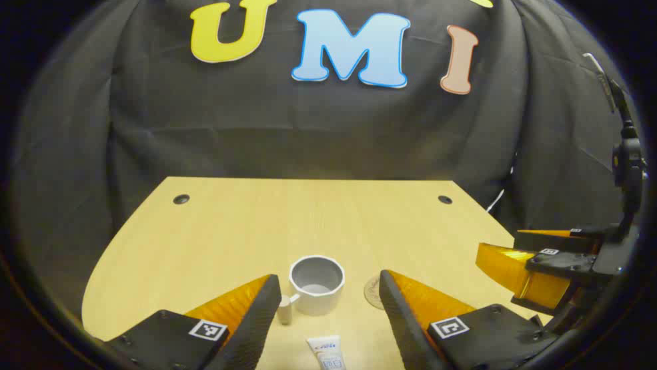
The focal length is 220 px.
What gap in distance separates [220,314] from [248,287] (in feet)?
0.110

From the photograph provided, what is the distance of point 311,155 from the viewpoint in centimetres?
78.2

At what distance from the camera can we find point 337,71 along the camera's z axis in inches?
24.14

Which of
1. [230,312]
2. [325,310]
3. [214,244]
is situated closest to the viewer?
[230,312]

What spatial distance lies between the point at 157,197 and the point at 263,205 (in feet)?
1.316

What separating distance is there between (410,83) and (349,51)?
0.236 m

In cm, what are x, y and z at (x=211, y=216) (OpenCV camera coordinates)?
(-32.1, 10.0, 51.5)

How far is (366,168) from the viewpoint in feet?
2.658

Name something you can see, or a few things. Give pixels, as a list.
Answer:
- black upright post (627, 162)

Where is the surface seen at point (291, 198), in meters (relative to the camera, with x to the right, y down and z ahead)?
(-0.109, 0.046, 0.609)

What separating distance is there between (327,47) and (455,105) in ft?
1.566

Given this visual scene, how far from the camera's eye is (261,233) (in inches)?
18.59

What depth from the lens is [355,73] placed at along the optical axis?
607 mm

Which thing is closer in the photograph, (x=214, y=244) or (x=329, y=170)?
(x=214, y=244)

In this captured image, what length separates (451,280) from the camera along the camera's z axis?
0.335 metres

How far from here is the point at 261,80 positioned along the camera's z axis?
0.631 metres

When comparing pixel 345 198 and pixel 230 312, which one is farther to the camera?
pixel 345 198

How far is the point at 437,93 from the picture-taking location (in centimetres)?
55.8
